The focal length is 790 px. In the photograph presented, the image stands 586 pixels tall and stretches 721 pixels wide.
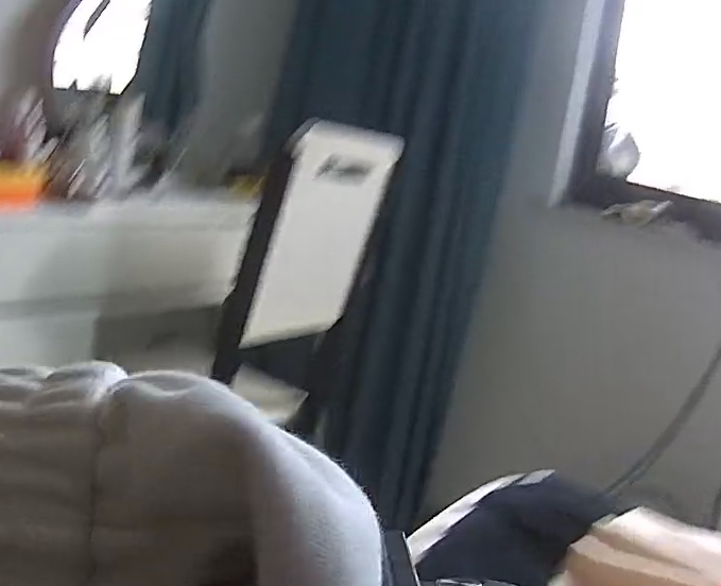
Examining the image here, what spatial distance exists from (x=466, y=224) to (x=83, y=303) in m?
0.972

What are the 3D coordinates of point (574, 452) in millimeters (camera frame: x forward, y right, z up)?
(1774, 502, -368)

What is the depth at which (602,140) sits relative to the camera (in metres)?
1.866

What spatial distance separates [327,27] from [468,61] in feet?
1.356

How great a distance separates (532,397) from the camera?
1.830 meters

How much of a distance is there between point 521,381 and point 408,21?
3.007 ft

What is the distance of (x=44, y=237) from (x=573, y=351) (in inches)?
47.50

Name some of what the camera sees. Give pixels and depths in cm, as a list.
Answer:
- white sweatpants [90,501]: 10.9 cm

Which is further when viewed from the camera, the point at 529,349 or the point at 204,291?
the point at 529,349

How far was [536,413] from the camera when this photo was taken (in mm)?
1825

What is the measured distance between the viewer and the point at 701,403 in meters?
1.537

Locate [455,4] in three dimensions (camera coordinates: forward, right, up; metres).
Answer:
(1.785, 0.223, 0.687)

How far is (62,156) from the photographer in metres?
1.356

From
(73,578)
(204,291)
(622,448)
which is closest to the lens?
(73,578)

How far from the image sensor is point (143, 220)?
3.977 ft

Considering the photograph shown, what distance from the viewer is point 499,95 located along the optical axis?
5.859ft

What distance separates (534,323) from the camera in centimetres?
183.5

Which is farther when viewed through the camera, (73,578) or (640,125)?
(640,125)
